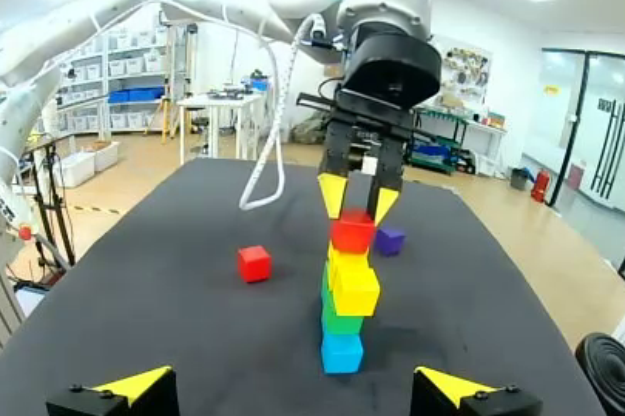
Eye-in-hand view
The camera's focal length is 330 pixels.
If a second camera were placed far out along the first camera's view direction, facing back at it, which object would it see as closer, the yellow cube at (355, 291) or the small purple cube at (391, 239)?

The small purple cube

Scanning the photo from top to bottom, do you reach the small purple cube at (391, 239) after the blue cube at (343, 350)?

No

